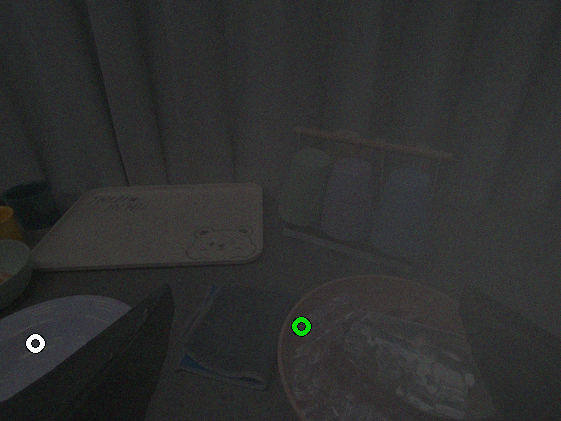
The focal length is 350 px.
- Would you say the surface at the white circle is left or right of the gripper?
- Aligning the TCP with the surface at the white circle requires a shift to the left.
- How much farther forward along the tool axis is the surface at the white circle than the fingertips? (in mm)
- To be level with the surface at the white circle, the gripper must still advance 201 mm.
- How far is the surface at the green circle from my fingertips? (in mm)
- From the end effector fingertips to the surface at the green circle it is 280 mm.
